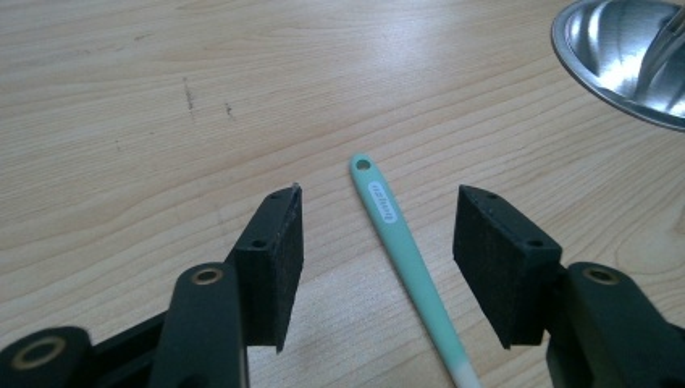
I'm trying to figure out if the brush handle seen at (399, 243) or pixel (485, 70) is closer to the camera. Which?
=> brush handle seen at (399, 243)
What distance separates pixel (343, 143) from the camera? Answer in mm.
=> 196
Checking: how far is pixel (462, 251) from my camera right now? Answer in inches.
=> 4
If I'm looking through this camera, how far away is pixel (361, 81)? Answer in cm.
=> 22
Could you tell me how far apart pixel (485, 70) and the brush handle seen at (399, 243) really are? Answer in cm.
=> 15
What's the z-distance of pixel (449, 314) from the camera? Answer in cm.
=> 15
